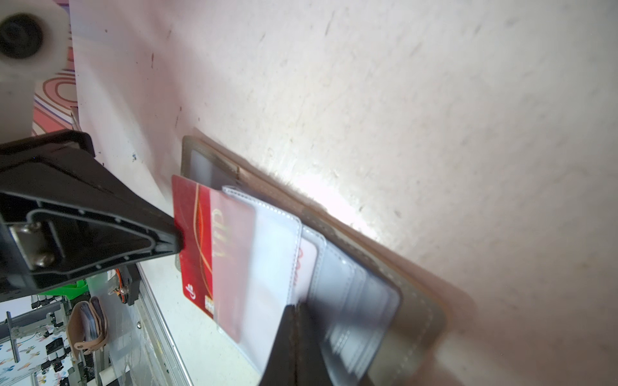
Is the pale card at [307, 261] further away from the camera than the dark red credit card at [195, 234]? No
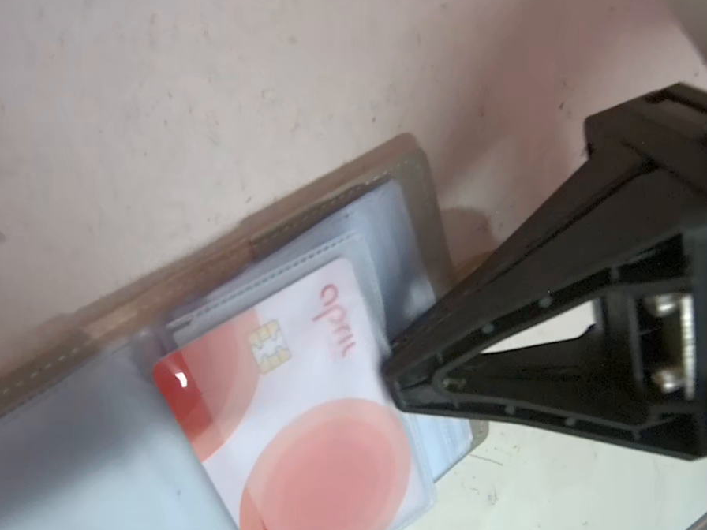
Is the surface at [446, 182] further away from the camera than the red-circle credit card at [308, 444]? Yes
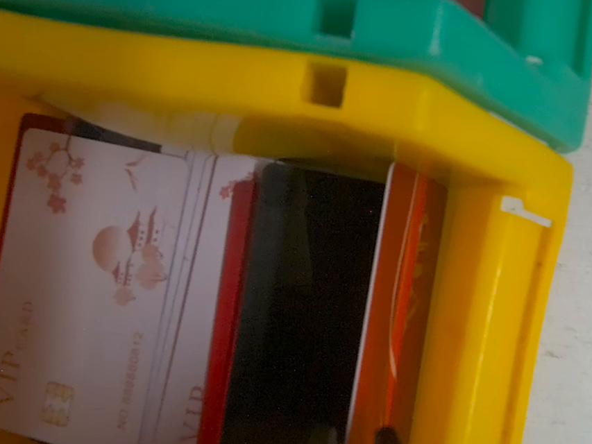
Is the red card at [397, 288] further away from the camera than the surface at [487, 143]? Yes
